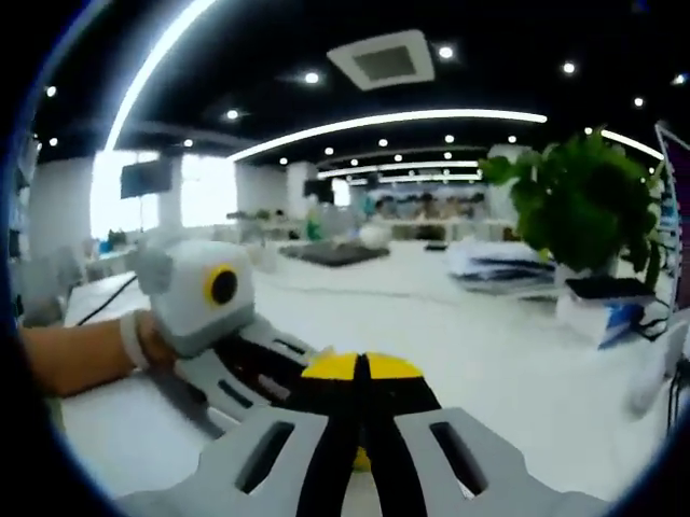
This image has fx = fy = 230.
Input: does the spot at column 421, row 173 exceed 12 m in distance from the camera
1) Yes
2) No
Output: 2
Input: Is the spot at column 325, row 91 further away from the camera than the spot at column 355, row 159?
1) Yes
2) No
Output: 2
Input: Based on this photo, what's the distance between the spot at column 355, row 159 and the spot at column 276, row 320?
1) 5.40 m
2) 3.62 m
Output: 1
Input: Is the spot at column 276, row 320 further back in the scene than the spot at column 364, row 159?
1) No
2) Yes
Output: 1
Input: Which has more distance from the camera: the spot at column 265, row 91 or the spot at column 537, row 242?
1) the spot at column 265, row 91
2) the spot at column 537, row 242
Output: 1
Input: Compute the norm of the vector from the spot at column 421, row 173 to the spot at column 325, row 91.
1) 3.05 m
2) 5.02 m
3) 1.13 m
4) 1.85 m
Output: 1
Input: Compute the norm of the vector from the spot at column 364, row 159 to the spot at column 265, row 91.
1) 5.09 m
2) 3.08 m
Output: 2
